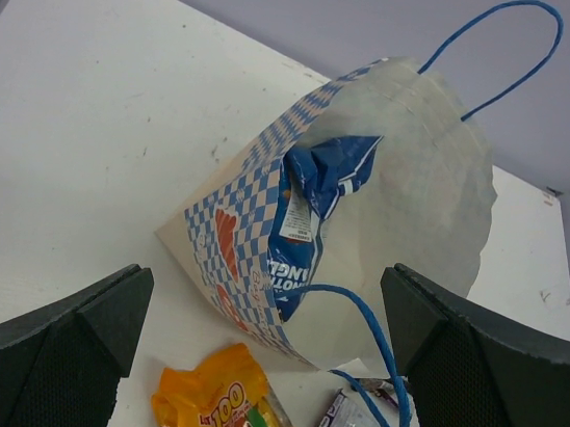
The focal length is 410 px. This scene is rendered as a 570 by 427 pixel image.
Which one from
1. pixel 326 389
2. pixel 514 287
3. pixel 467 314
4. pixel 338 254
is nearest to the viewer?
pixel 467 314

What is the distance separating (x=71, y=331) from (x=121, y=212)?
1.339 feet

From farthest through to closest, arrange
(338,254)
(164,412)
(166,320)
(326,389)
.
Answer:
(338,254) > (326,389) > (166,320) > (164,412)

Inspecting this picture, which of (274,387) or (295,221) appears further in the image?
(274,387)

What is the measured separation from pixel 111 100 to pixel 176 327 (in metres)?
0.303

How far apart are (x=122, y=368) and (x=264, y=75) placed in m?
0.595

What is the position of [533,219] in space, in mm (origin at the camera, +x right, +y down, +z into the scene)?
(538, 13, 872)

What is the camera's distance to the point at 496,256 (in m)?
0.776

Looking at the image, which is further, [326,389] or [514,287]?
[514,287]

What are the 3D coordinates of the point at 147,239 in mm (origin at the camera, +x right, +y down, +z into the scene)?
(-167, 32, 489)

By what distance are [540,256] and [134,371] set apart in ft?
2.667

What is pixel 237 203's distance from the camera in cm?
31.1

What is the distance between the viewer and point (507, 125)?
785 mm

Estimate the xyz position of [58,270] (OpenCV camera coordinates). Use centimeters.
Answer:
(-24.6, 6.2, 43.6)

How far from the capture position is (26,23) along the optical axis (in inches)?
20.11

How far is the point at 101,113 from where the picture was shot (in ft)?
1.688

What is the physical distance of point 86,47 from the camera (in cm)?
53.6

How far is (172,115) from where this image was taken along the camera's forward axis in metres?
0.559

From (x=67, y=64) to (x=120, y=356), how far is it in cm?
50.5

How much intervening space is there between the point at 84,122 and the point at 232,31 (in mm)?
289

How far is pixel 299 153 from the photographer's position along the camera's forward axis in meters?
0.405

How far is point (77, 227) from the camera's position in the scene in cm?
45.9

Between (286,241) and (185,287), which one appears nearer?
(286,241)
